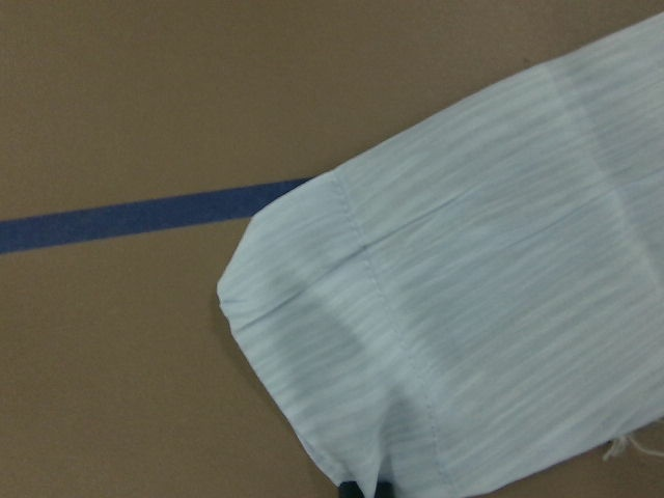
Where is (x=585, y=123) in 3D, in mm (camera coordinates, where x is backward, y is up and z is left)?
(-162, 43, -85)

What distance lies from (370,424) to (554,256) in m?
0.081

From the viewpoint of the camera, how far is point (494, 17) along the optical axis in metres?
0.161

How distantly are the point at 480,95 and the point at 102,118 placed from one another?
121mm

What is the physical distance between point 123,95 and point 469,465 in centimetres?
15.9

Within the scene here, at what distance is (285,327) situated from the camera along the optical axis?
151mm

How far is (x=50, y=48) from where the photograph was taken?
14.8 centimetres

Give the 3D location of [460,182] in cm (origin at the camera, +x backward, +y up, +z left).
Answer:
(-15.7, 2.3, -4.2)

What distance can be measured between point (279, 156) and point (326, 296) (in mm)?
47

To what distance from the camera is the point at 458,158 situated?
0.158 meters

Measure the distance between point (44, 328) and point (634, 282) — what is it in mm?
188

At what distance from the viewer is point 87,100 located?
149 mm

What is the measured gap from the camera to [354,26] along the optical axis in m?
0.157

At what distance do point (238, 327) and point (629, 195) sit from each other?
13.6 cm

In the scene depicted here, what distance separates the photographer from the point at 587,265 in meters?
0.159

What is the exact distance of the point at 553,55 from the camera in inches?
6.41

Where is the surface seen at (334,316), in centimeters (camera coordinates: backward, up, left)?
(-15.2, -2.1, -0.1)

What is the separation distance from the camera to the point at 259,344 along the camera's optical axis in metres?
0.150
